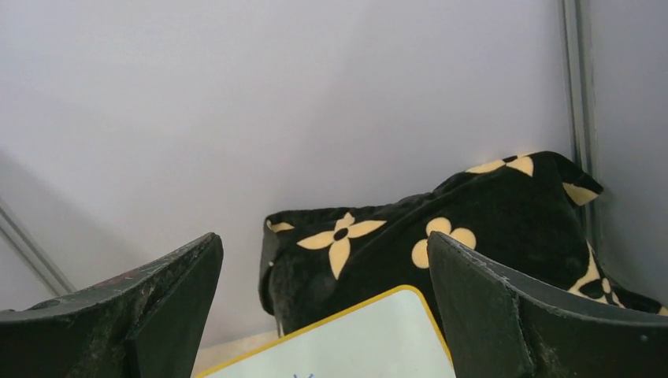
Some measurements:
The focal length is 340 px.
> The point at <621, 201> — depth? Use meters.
About 0.616 meters.
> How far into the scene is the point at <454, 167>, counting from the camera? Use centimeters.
71.4 centimeters, roughly.
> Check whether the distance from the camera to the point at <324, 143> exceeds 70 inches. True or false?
False
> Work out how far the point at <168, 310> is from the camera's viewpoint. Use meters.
0.099 meters, roughly.
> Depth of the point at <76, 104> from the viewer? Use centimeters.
The point at <76, 104> sits about 66.7 centimeters away.
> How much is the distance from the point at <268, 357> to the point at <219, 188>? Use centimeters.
Just about 39.3 centimeters.
